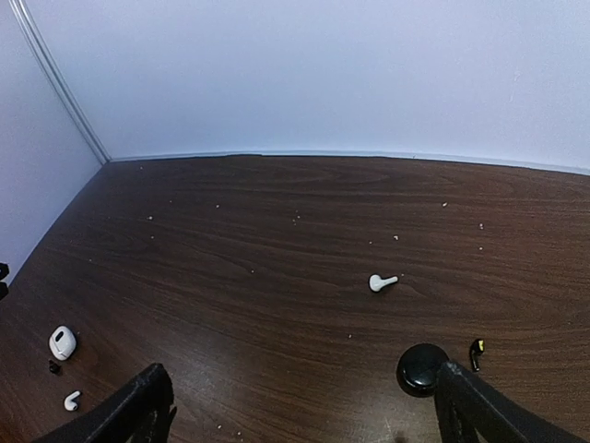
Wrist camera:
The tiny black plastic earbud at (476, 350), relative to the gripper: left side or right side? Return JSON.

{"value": "right"}

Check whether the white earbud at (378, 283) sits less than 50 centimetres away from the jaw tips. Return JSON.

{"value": true}

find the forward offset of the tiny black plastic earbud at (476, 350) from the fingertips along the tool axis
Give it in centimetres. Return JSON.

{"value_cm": 11.6}

